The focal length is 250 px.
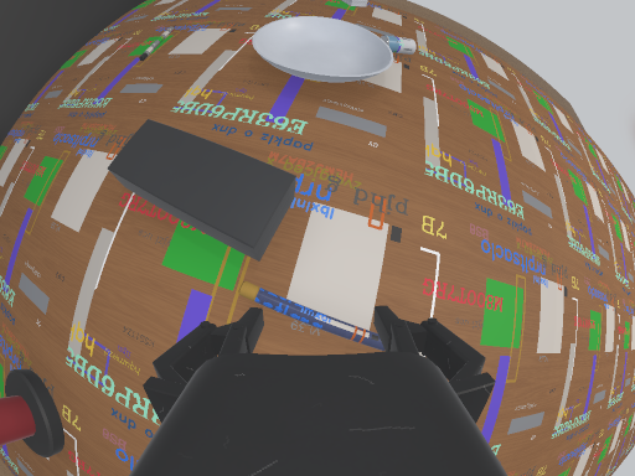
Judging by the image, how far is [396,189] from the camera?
198 mm

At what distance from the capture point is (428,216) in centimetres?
19.4

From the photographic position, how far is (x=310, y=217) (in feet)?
0.591

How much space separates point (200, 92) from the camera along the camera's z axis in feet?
0.694

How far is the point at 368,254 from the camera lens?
17.7cm

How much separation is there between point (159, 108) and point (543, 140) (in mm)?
573

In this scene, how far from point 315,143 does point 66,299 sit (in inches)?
10.27

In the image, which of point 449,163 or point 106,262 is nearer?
point 106,262

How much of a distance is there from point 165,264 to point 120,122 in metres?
0.182

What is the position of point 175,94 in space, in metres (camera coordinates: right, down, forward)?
(-0.154, -0.155, 0.208)

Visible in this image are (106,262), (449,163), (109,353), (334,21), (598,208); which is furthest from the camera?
(598,208)

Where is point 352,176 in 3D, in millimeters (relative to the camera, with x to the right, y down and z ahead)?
(29, -50, 197)

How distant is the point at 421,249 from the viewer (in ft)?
0.602

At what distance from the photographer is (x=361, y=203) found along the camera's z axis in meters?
0.189

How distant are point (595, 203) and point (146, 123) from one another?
0.719 m

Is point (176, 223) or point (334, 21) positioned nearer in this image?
point (176, 223)

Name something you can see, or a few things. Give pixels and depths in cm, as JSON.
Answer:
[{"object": "pencil", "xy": [156, 42], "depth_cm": 23.5}, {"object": "pen", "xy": [310, 316], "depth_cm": 14.8}, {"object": "block", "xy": [206, 185], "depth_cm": 14.3}, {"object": "battery", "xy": [399, 45], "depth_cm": 26.2}, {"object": "bowl", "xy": [323, 48], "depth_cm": 25.4}]

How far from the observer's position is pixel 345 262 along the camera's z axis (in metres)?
0.173
